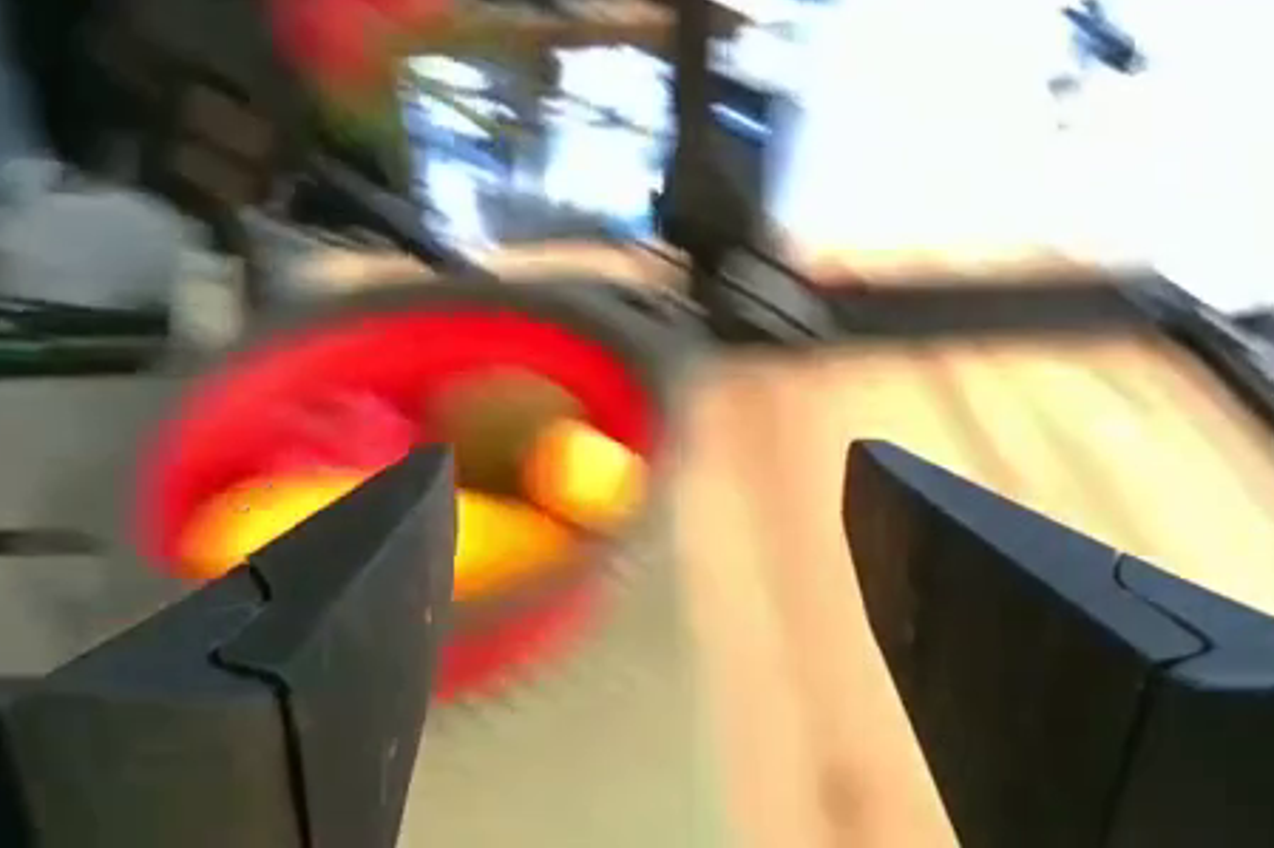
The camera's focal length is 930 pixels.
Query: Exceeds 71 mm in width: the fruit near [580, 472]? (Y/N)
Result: N
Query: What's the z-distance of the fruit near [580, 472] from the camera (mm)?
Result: 281
